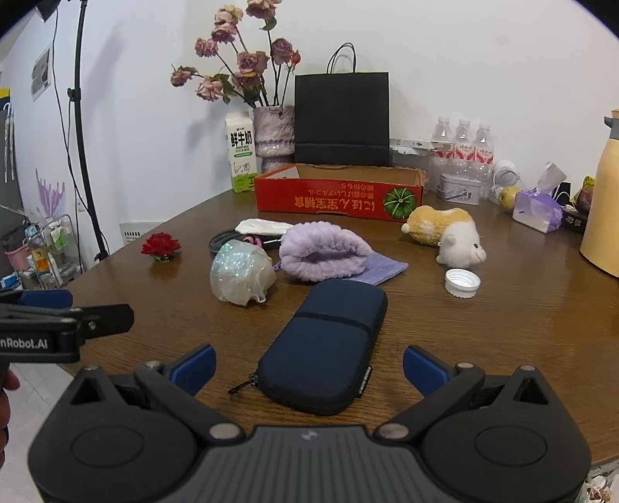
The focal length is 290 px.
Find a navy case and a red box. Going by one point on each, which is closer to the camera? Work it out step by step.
Navy case: pixel (312, 369), depth: about 18.5 cm
Red box: pixel (353, 191), depth: about 50.5 cm
Depths: 18.5 < 50.5
Closer to the camera: navy case
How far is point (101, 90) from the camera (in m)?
0.867
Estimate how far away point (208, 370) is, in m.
0.119
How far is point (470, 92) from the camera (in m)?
0.606
